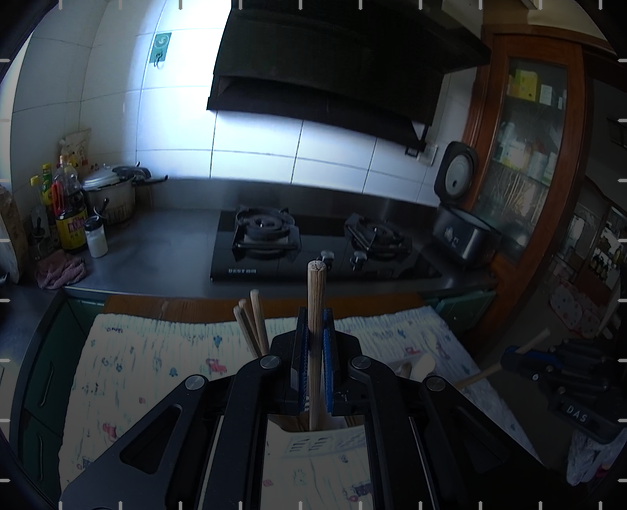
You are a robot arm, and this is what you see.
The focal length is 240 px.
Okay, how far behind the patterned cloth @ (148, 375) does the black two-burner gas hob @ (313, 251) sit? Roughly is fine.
around 48 cm

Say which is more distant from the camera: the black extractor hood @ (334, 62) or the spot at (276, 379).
the black extractor hood @ (334, 62)

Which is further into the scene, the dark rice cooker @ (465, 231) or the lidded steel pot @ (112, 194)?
the dark rice cooker

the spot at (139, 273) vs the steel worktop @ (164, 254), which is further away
the steel worktop @ (164, 254)

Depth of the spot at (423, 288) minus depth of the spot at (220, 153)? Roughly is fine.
around -11 cm

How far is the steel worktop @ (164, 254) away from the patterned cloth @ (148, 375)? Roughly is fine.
around 38 cm

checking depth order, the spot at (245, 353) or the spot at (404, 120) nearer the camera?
the spot at (245, 353)

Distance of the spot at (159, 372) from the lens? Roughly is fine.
around 29 cm

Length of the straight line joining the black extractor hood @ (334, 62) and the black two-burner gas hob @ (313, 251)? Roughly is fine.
around 67 cm

